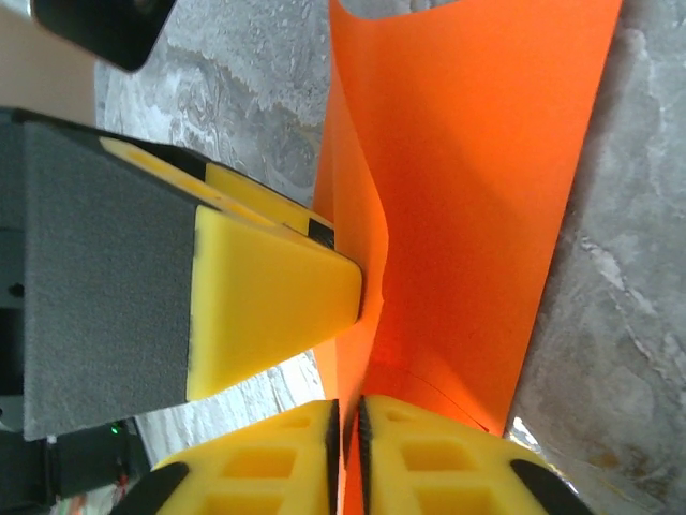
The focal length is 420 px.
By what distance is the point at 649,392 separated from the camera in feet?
0.243

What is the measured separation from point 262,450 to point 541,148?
79 mm

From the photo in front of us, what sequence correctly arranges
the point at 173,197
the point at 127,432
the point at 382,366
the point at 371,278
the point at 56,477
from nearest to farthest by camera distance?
the point at 173,197 → the point at 371,278 → the point at 382,366 → the point at 56,477 → the point at 127,432

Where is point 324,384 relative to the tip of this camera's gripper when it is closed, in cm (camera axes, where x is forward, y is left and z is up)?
(6.1, 0.9, -1.1)

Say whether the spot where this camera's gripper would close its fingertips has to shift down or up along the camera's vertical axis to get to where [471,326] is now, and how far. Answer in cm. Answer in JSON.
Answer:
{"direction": "up", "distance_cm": 1.9}

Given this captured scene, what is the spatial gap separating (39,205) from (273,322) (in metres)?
0.046

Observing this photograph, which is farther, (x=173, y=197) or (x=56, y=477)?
(x=56, y=477)

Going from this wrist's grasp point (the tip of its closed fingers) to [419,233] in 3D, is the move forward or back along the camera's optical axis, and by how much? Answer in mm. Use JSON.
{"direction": "forward", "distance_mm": 21}

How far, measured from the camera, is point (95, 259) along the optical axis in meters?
0.073

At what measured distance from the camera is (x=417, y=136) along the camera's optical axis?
11.3 cm

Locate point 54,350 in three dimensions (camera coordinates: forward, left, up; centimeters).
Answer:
(7.6, 5.3, -1.7)

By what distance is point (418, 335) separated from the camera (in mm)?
115

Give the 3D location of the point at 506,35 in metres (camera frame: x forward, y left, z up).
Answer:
(0.091, -0.035, 0.049)

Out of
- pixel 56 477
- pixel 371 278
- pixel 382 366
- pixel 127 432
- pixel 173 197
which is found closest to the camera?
pixel 173 197

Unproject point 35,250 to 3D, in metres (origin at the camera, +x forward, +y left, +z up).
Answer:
(0.074, 0.055, 0.001)

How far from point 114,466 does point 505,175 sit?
466mm

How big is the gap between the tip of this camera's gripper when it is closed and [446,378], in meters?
0.030

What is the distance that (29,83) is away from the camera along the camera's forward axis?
53.0 centimetres

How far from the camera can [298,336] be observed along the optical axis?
87 millimetres

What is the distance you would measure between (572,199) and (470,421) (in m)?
0.057

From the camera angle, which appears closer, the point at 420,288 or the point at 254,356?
the point at 254,356

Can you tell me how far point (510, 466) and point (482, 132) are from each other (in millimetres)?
70

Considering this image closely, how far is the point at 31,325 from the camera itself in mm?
75

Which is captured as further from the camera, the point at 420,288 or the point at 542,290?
the point at 420,288

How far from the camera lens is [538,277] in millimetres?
88

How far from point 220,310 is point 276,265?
0.013m

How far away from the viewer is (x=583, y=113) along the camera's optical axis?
0.080 metres
